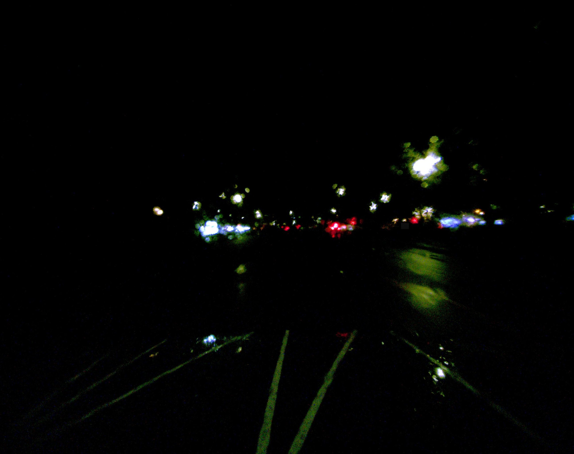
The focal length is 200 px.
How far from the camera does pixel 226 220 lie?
49844 millimetres

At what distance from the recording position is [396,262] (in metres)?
8.61

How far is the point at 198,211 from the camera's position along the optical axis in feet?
201

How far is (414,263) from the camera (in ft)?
27.6

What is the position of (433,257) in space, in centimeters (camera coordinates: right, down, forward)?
(709, 136, 982)

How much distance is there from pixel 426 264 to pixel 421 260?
0.96 meters

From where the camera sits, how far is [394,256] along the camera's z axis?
10395 millimetres

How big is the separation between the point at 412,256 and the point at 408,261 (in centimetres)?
191

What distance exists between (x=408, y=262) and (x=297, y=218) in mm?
34798

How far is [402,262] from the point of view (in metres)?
8.64

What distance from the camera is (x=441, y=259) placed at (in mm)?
9311

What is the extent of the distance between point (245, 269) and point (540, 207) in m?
76.1

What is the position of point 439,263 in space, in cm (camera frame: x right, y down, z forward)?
(634, 144, 845)

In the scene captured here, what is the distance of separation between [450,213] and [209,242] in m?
63.8

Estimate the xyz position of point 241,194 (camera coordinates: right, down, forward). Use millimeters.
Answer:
(-9024, -6593, 38770)

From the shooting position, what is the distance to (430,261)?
888 cm

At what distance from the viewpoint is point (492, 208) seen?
52.1 metres
